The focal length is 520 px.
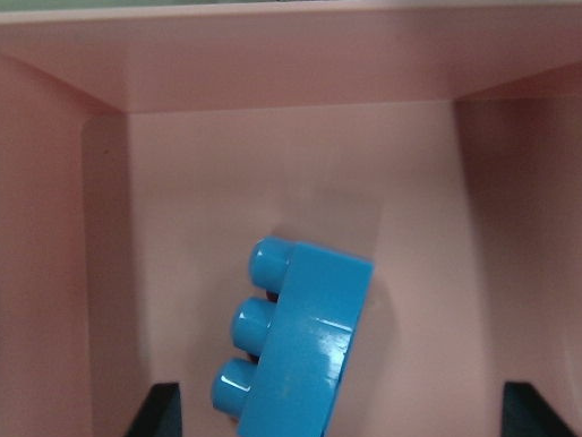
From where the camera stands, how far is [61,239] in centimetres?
25.3

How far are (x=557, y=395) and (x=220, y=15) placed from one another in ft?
0.86

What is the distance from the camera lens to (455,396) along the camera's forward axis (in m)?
0.29

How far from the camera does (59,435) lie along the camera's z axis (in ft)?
0.78

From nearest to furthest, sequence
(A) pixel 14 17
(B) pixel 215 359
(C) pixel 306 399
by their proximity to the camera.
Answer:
(A) pixel 14 17 < (C) pixel 306 399 < (B) pixel 215 359

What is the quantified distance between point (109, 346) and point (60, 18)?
16.9 centimetres

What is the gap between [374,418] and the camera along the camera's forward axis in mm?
284

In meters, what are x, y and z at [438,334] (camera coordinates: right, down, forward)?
(0.081, 0.063, 0.287)

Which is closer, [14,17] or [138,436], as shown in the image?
[138,436]

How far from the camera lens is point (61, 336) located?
0.810 feet

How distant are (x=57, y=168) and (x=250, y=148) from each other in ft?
0.32

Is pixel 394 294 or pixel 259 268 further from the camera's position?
pixel 394 294

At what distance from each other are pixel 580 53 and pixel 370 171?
11.6 centimetres

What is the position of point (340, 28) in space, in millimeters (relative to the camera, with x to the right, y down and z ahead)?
(19, -73, 199)

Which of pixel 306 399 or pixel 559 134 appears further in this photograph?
pixel 559 134

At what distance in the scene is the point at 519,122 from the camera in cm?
29.6

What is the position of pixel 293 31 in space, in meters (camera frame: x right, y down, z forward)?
(0.001, -0.072, 0.199)

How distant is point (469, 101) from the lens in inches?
11.64

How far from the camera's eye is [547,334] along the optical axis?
0.948 ft

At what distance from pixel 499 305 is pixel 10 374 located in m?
0.24

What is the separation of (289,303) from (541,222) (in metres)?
0.15

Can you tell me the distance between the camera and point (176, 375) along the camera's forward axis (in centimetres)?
28.1

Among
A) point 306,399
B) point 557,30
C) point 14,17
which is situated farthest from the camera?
point 306,399
